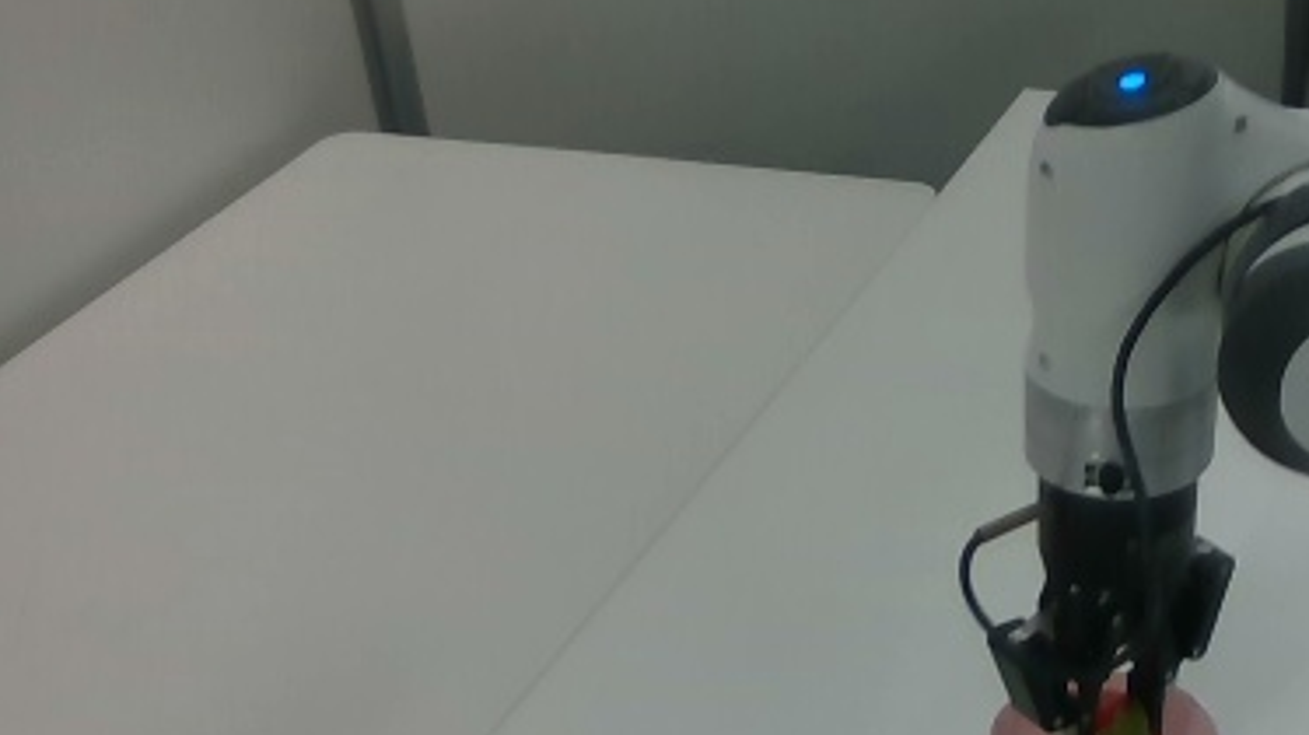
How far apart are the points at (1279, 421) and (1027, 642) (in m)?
0.215
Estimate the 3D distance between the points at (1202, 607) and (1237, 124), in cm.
27.2
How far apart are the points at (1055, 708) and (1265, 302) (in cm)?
27.4
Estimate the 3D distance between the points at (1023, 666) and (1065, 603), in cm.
3.5
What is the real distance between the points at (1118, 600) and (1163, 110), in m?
0.252
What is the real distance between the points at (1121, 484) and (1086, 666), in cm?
12.7
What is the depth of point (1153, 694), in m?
1.068
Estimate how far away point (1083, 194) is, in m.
0.858
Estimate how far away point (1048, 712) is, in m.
1.021
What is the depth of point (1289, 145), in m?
0.864
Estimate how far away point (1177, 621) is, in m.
1.078
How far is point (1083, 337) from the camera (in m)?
0.899
